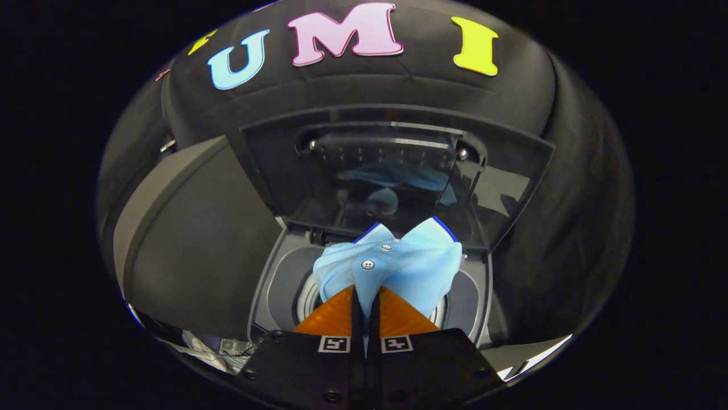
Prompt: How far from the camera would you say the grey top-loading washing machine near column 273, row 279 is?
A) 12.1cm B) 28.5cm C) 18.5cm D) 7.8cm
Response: B

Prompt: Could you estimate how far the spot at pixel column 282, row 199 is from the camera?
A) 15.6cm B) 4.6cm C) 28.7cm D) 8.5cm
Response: C

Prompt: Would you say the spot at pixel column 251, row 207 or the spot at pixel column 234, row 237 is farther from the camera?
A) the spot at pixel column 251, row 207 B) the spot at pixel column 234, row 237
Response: A

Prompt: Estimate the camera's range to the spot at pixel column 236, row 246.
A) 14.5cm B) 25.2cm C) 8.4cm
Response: B

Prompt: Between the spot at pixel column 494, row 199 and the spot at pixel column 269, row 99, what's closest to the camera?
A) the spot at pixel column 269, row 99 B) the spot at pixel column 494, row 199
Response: B

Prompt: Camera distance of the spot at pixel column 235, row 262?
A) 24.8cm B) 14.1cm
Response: A

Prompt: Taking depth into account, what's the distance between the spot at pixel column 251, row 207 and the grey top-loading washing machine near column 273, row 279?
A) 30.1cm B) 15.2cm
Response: B

